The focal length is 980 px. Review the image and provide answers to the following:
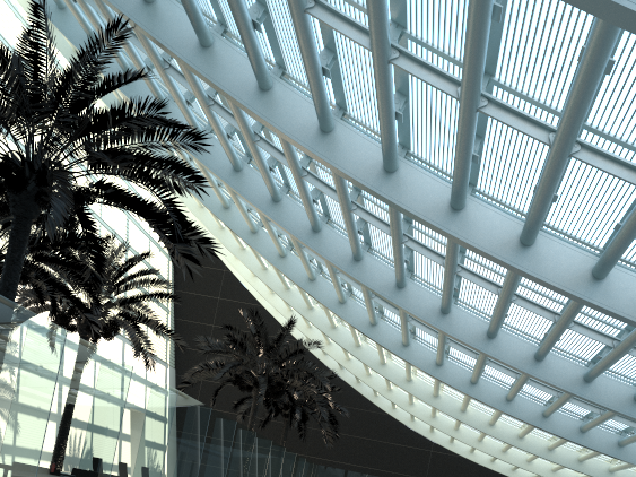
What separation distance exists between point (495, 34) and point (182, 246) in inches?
222

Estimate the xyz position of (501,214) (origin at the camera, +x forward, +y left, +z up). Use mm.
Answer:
(12296, -2232, 281)

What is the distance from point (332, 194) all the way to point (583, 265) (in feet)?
16.4

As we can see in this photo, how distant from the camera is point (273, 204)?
1910cm

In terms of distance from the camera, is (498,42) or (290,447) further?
(290,447)

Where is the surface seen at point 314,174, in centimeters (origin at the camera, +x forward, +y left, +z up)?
(1597, 5, 96)

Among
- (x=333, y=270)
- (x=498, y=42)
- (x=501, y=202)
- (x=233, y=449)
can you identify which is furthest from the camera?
(x=233, y=449)

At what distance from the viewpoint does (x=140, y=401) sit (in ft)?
51.7

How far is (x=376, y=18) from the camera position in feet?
29.6

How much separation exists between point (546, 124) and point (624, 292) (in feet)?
11.1

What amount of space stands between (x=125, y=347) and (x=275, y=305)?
18.9 feet

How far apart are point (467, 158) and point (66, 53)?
61.6 feet

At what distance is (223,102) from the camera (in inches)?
679

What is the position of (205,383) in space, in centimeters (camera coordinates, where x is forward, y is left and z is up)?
(4353, 503, -637)

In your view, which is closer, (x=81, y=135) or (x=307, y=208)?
(x=81, y=135)

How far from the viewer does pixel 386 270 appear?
18508 millimetres

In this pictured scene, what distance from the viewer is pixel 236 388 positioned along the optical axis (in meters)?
43.3

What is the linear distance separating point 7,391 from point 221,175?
899cm

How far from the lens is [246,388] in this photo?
3114 cm

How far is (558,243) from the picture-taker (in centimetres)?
1212

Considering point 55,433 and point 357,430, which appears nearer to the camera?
point 55,433

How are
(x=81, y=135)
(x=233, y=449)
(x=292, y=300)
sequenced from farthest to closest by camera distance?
(x=292, y=300) > (x=233, y=449) > (x=81, y=135)

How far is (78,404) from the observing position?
13.1 meters
